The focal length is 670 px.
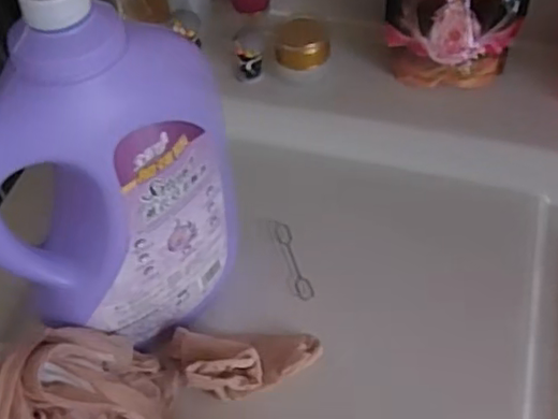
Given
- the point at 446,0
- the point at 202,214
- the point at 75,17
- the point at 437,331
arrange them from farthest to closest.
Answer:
1. the point at 446,0
2. the point at 437,331
3. the point at 202,214
4. the point at 75,17

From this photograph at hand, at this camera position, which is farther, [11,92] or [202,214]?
[202,214]

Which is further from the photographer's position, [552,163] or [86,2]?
[552,163]

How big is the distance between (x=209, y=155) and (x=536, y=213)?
1.026 ft

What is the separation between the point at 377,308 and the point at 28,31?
1.110ft

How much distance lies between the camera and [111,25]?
347 millimetres

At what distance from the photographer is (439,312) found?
53.5 cm

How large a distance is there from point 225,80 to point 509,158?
27.4 cm

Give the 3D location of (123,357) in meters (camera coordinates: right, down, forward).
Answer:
(-0.107, 0.102, 0.460)

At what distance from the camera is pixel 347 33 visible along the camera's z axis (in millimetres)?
656

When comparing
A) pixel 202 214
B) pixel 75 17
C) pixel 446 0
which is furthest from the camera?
pixel 446 0

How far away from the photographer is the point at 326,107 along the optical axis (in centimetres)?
66.0

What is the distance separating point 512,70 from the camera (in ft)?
2.07

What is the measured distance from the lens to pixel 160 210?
42.2 centimetres

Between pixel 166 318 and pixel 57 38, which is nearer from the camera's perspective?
pixel 57 38

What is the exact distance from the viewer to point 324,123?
2.145 feet

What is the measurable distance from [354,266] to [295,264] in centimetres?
4.9

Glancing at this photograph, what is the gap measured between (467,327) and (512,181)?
162 mm

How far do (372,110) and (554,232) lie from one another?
0.20 metres

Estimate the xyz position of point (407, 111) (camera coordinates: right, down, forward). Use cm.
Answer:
(12.2, -9.4, 65.1)

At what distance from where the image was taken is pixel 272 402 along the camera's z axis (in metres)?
0.51

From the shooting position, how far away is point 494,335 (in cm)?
51.8

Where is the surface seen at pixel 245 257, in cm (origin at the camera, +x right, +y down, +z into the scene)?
(-2.8, 4.0, 56.0)
